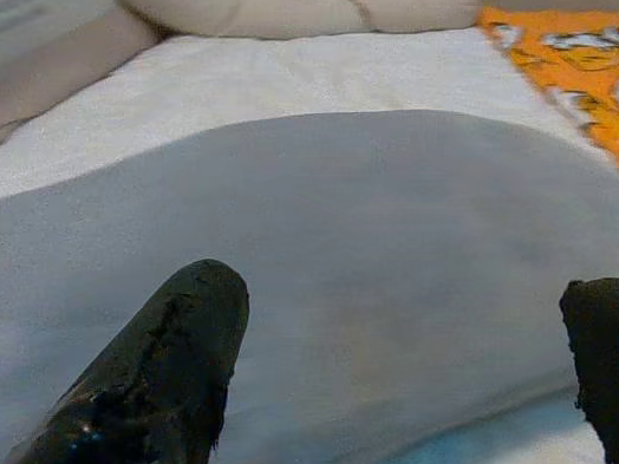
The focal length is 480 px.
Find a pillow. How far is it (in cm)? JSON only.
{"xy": [234, 2], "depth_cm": 90.9}
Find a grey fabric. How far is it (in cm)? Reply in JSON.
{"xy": [408, 246], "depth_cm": 18.8}
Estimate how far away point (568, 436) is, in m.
0.256
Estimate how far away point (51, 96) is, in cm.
66.9
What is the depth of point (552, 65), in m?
0.742
